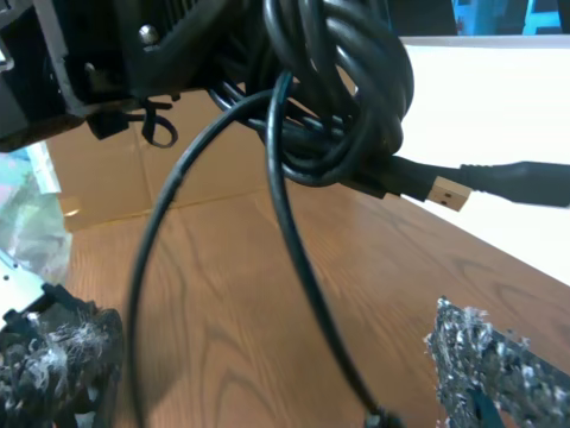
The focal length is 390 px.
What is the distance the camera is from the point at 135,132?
928 mm

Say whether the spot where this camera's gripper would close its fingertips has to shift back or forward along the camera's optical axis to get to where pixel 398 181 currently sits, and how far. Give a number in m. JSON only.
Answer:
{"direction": "forward", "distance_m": 0.045}

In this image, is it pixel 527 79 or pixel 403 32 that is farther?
pixel 403 32

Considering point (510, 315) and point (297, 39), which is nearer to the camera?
point (297, 39)

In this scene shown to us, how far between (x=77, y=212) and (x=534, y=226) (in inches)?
39.42

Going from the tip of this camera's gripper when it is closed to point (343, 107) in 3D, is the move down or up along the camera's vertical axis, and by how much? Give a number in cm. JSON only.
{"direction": "up", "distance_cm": 6.9}

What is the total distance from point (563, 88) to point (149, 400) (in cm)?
74.8

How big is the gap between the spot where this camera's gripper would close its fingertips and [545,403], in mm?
56

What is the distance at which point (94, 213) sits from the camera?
971 millimetres

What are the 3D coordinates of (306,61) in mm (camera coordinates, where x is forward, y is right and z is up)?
(117, 7, 47)

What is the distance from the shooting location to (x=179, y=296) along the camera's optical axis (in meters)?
0.68

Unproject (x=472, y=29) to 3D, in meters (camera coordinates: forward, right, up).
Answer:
(0.775, 0.373, 0.368)

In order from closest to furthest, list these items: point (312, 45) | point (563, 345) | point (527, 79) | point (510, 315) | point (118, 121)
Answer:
point (312, 45)
point (118, 121)
point (563, 345)
point (510, 315)
point (527, 79)

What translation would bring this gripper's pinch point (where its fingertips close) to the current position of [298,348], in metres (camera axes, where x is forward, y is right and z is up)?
(0.461, 0.023, -0.159)

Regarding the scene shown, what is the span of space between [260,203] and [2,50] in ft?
2.63

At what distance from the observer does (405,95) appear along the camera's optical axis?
0.12 metres

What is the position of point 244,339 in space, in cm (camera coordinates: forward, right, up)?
(57.8, -6.2, -18.9)

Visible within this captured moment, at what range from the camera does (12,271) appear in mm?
395

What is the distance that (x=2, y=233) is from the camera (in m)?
0.91

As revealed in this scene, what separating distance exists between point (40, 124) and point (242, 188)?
83.4 cm

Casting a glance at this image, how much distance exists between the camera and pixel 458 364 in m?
0.08

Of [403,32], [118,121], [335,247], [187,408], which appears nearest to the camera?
[118,121]

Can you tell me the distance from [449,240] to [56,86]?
74.8cm

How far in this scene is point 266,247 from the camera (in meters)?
0.82

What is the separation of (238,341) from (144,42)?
49.7 centimetres

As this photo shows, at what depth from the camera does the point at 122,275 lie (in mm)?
758

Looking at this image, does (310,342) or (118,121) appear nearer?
(118,121)
